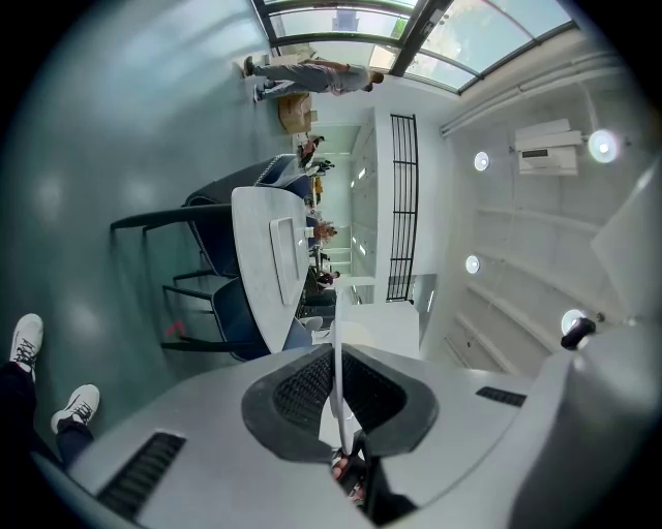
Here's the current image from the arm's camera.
Point (x=371, y=208) and point (x=330, y=182): which one is nearer to the camera?
A) point (x=371, y=208) B) point (x=330, y=182)
Answer: A)
Is point (x=298, y=224) nearer the camera than point (x=432, y=238) is?
A) Yes B) No
Answer: A)
Distance from point (x=284, y=287) to point (x=298, y=224)?
A) 1.55 m B) 0.56 m C) 2.58 m D) 0.93 m
Answer: B)
